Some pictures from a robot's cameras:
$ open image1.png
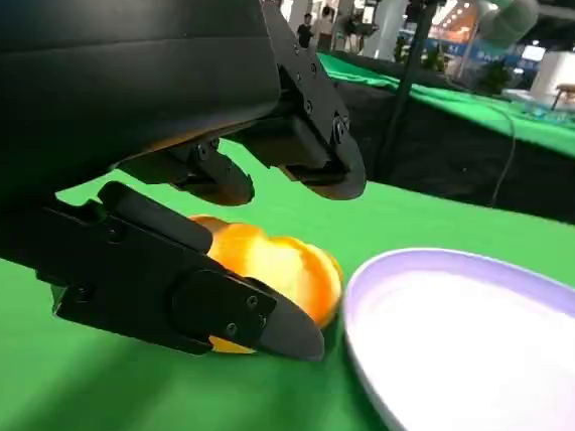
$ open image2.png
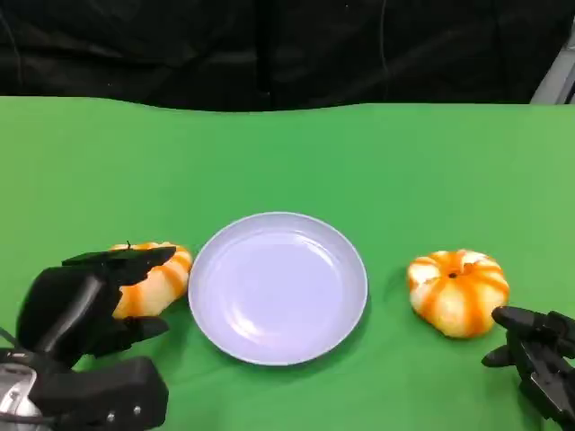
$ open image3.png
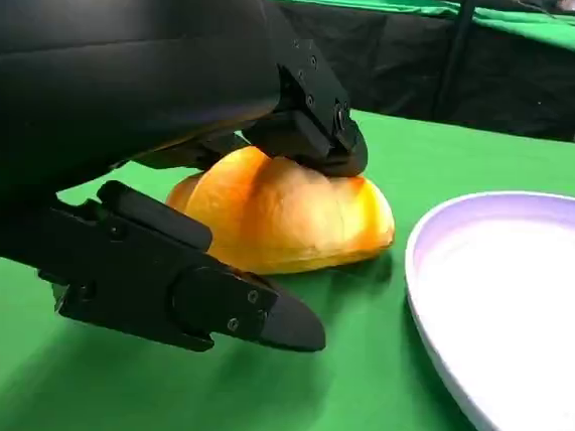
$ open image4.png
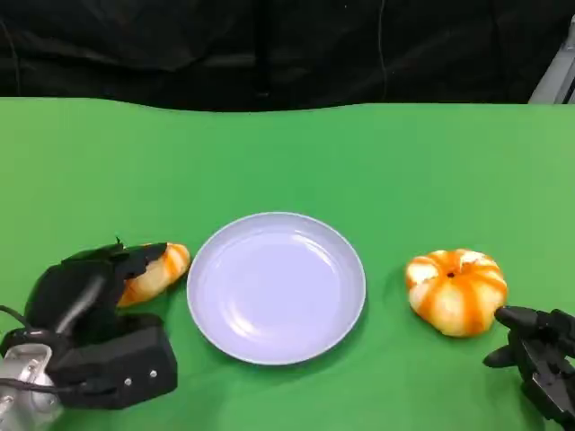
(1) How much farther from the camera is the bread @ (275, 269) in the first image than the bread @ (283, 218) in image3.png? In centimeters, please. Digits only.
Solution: 3.5
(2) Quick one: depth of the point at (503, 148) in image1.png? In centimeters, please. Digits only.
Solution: 77.1
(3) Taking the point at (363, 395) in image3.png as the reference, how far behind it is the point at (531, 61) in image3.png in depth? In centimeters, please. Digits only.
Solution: 53.8
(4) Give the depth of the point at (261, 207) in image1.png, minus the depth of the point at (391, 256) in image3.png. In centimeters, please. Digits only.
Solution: 15.1
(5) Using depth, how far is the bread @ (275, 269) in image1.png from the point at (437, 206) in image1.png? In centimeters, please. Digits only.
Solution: 33.7
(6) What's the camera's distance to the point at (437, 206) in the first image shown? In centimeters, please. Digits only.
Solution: 46.1
